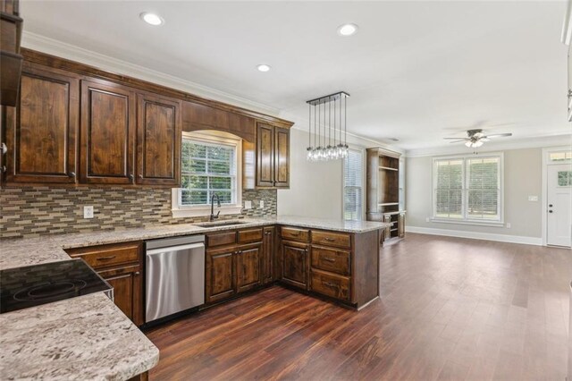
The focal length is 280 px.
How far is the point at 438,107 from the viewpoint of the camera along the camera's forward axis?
4.53 meters

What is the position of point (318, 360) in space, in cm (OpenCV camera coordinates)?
(26, 135, 223)

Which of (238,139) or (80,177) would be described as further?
(238,139)

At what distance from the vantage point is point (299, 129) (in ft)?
17.0

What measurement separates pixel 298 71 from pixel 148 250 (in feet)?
8.03

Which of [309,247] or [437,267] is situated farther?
[437,267]

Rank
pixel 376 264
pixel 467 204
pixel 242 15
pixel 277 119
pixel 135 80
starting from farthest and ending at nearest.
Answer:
pixel 467 204, pixel 277 119, pixel 376 264, pixel 135 80, pixel 242 15

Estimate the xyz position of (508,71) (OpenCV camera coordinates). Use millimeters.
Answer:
(2486, -1325, 3145)

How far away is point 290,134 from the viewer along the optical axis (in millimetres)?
4754

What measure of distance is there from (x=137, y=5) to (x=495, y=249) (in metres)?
7.75

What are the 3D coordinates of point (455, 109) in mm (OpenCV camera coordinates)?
(2783, -1329, 4617)

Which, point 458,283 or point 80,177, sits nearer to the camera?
point 80,177

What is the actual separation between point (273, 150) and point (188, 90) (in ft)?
4.64

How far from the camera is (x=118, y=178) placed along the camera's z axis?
2717 mm

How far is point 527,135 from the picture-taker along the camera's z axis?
669cm

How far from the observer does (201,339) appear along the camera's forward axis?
2.54 meters

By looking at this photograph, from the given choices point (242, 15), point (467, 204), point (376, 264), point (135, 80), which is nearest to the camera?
point (242, 15)

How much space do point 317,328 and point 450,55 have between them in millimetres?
2984

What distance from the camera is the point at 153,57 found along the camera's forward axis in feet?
9.33

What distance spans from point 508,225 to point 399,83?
20.7 ft

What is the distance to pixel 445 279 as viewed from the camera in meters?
4.27

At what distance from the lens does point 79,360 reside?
743mm

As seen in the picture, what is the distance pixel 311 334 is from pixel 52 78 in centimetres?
320
